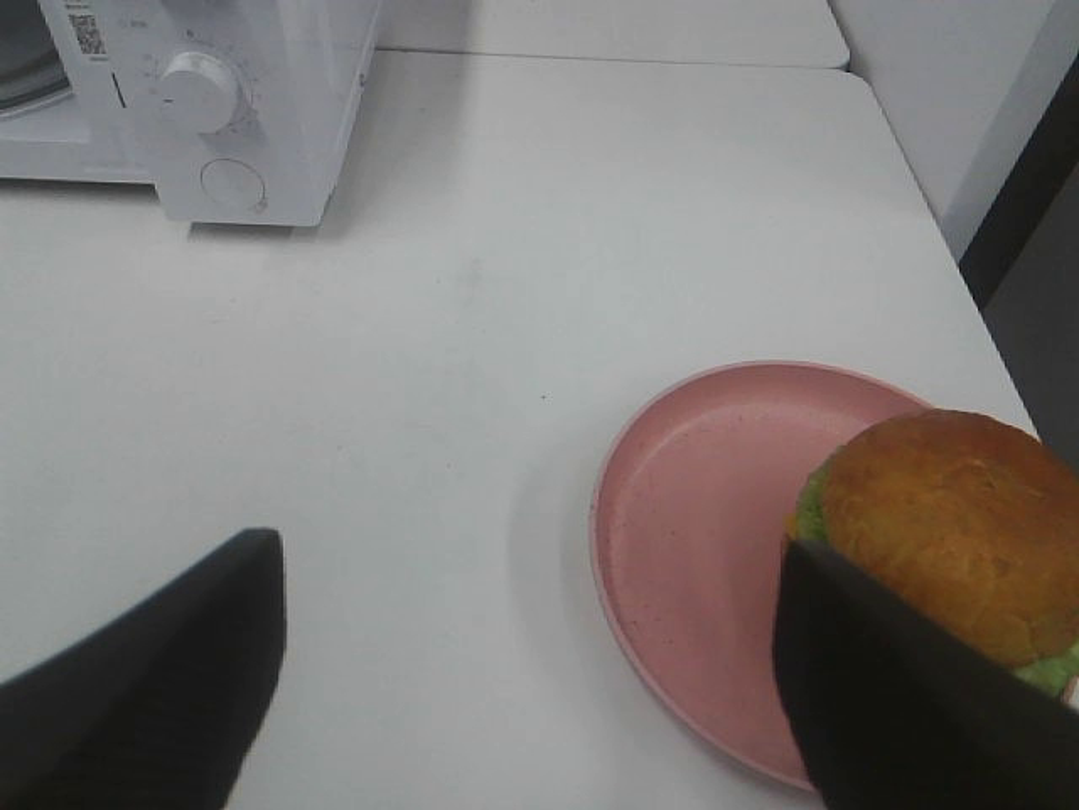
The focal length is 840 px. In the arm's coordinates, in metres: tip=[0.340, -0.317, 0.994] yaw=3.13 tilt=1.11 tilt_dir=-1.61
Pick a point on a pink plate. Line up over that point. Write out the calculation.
Pink plate: at (707, 523)
Spot straight below the gripper: below the image
Error right in the image ≈ 0.096 m
Error up in the image ≈ 0.159 m
Image right, in the arm's axes = (cos(yaw), sin(yaw)) = (cos(3.13), sin(3.13)) = (-1.000, 0.012)
Image up, in the arm's axes = (-sin(yaw), cos(yaw)) = (-0.012, -1.000)
Move = error right × image right + error up × image up = 0.096 × (-1.000, 0.012) + 0.159 × (-0.012, -1.000) = (-0.098, -0.158) m
New position = tip + move = (0.340, -0.317) + (-0.098, -0.158) = (0.242, -0.475) m
Distance to move = √((-0.098)² + (-0.158)²) = 0.186 m
Lined up already (within 0.02 m)? 0.186 ≥ 0.02, so no
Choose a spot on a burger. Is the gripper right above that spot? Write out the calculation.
Burger: at (953, 513)
Spot straight below the gripper: below the image
Error right in the image ≈ 0.157 m
Error up in the image ≈ 0.107 m
Image right, in the arm's axes = (cos(yaw), sin(yaw)) = (cos(3.13), sin(3.13)) = (-1.000, 0.012)
Image up, in the arm's axes = (-sin(yaw), cos(yaw)) = (-0.012, -1.000)
Move = error right × image right + error up × image up = 0.157 × (-1.000, 0.012) + 0.107 × (-0.012, -1.000) = (-0.158, -0.105) m
New position = tip + move = (0.340, -0.317) + (-0.158, -0.105) = (0.182, -0.422) m
Distance to move = √((-0.158)² + (-0.105)²) = 0.190 m
Lined up (within 0.02 m)? 0.190 ≥ 0.02, so no
